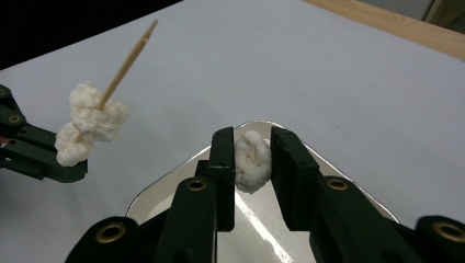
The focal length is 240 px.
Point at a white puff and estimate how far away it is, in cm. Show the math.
Location: (250, 161)
Edge pixels: (252, 130), (253, 192)
Size in the image = √((253 - 252)² + (192 - 130)²) = 62 px
True size ≈ 2.6 cm
Distance from the camera = focal length · true size / size in the image = 240 · 2.6 / 62 = 10.1 cm
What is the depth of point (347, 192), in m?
0.065
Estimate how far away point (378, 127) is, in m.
0.219
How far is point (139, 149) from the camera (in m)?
0.234
